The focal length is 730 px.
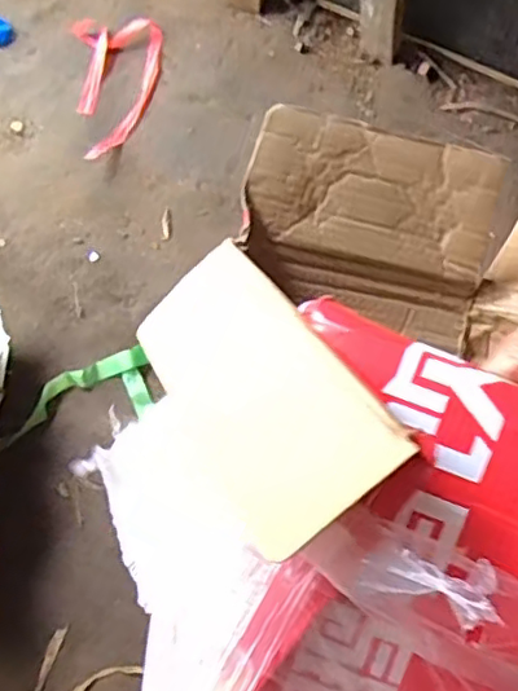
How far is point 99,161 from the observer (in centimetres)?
130.0

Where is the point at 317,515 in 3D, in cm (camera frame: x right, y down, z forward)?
(2.7, 7.8, 32.4)

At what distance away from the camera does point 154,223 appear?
1288 millimetres

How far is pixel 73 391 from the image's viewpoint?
3.990ft

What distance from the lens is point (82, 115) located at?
1354mm

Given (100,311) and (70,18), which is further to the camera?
(70,18)

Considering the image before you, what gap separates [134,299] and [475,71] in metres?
0.73

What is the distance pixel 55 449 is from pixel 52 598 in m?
0.23

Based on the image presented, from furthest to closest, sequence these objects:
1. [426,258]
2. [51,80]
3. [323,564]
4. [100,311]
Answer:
[51,80], [100,311], [426,258], [323,564]

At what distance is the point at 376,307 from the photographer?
0.55 metres

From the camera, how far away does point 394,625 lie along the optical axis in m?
0.34

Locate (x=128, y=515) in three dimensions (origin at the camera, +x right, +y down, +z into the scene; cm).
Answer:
(-7.1, 9.4, 39.8)

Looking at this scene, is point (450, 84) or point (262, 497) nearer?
point (262, 497)

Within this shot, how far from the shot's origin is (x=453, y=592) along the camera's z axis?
1.031 feet

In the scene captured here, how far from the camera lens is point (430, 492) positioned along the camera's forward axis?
35.7 centimetres

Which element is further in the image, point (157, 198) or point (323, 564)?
point (157, 198)

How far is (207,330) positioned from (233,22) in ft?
3.73

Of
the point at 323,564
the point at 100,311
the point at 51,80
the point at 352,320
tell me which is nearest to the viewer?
the point at 323,564

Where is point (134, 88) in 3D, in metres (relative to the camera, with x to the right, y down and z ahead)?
(-0.226, -0.466, 1.378)

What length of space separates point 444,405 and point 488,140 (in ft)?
3.49

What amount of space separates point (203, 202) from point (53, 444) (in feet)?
1.59

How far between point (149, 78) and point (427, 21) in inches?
19.83

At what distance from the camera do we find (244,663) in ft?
1.19
